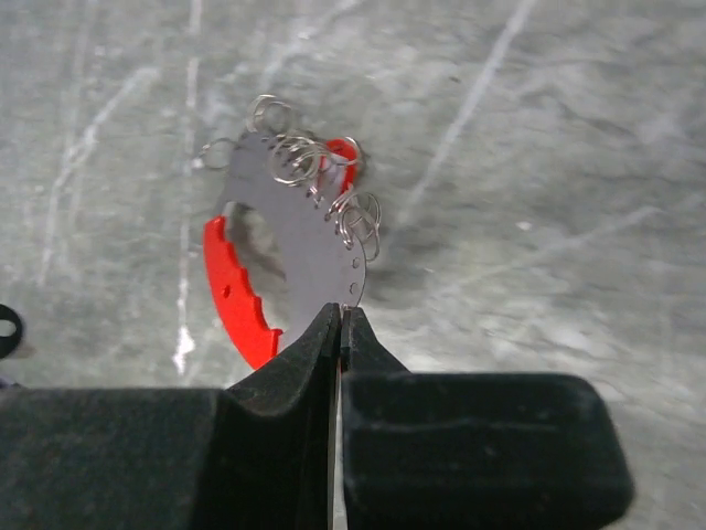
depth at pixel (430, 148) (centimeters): 20
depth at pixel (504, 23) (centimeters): 18
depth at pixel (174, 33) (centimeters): 27
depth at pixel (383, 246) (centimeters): 22
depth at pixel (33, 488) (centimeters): 3
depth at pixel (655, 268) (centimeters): 16
